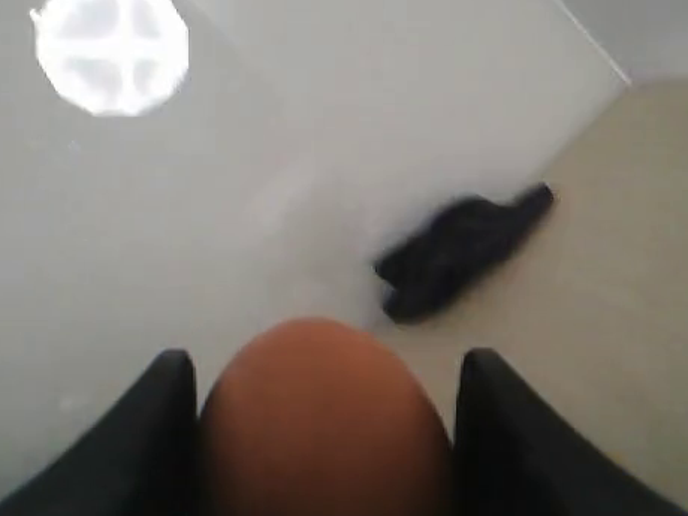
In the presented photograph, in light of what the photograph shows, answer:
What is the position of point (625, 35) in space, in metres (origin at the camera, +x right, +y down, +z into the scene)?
(0.285, -0.226, 0.741)

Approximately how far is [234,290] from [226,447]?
689 millimetres

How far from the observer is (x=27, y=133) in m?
0.68

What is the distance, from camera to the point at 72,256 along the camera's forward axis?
722mm

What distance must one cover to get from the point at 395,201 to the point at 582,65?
0.852ft

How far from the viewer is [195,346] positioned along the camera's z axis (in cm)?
79.2

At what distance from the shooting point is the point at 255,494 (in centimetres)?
10.0

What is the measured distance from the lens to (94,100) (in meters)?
0.69

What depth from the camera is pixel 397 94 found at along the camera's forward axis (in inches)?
30.51

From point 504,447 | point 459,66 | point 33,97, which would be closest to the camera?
point 504,447

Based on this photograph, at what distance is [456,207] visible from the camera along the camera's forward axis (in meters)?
0.79

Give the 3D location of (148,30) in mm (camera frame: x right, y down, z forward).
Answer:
(-186, -216, 687)

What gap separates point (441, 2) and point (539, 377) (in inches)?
16.53

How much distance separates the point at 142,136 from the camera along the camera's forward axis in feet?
2.33

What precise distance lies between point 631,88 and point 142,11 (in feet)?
1.76

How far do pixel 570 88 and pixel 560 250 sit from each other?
253 mm

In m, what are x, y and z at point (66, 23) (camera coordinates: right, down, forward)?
(-0.255, -0.216, 0.664)

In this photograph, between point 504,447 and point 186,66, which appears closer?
point 504,447

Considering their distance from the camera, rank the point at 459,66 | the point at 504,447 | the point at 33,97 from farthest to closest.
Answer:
1. the point at 459,66
2. the point at 33,97
3. the point at 504,447

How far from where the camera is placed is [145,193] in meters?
0.73

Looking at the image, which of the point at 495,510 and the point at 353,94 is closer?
the point at 495,510

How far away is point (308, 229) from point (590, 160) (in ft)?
0.99

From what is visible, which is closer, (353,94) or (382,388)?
(382,388)
